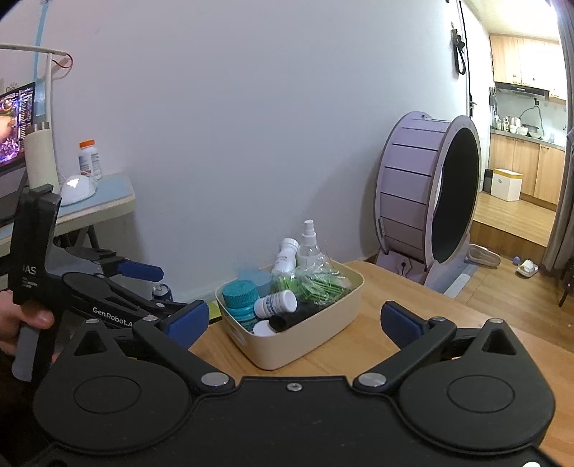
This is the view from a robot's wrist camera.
Prompt: From where this photo was taken, how far away is pixel x=461, y=151? Answer in a sentence.
Response: The depth is 1.31m.

Prompt: Tell me the distance from the viewpoint to pixel x=194, y=51. Answer in a sentence.
Response: It's 0.64m away.

Prompt: how far between pixel x=475, y=122 and pixel x=461, y=151
Answer in a sentence.
Response: That's roughly 1.28m.

Prompt: Please report the distance between the lens and pixel x=475, y=122. Tell me briefly.
Response: 2.05m, roughly.

Prompt: Checking: how far is pixel x=432, y=286 from my camera right now? Tell me briefly.
Response: 1.21m or so.

